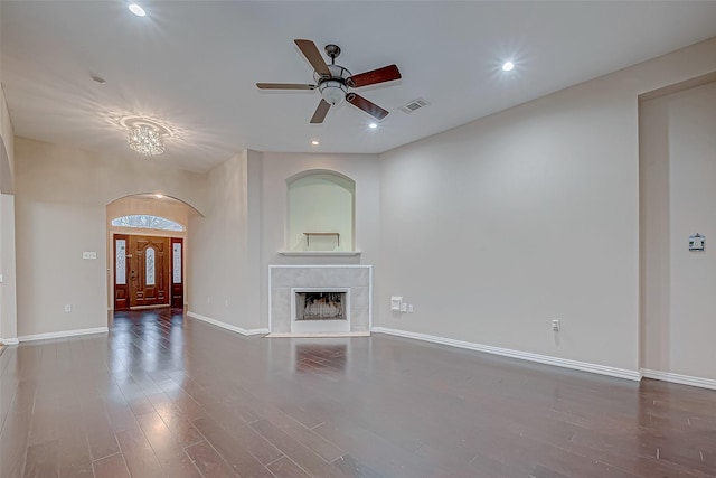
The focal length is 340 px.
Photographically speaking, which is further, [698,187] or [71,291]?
[71,291]

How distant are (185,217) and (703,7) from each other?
9.97 meters

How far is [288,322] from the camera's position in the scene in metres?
5.54

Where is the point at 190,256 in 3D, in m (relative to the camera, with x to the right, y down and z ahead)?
(-3.74, 0.40, 7.56)

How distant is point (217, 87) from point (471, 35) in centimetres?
258

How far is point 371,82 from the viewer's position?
9.34 ft

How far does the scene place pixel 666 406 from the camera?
8.86 ft

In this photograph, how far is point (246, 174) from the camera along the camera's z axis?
221 inches

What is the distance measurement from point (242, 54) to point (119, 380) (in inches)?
132

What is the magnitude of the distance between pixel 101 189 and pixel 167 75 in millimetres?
3617

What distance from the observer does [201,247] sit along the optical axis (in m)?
7.09

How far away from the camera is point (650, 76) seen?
322cm

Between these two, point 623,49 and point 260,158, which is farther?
point 260,158

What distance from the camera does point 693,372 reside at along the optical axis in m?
3.14

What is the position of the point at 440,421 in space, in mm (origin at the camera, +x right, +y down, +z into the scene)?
(604, 1340, 2482)

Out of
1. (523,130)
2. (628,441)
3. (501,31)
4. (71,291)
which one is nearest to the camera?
(628,441)

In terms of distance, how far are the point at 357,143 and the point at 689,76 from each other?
3.77 metres

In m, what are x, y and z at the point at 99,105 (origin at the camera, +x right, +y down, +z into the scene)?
(-3.06, -1.57, 3.99)

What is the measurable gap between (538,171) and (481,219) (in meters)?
0.87

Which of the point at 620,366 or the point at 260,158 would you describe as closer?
the point at 620,366

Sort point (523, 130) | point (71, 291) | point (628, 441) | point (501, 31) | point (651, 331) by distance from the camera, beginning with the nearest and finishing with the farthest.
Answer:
point (628, 441), point (501, 31), point (651, 331), point (523, 130), point (71, 291)

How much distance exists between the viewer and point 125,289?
28.4 ft

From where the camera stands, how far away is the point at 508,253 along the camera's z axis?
164 inches
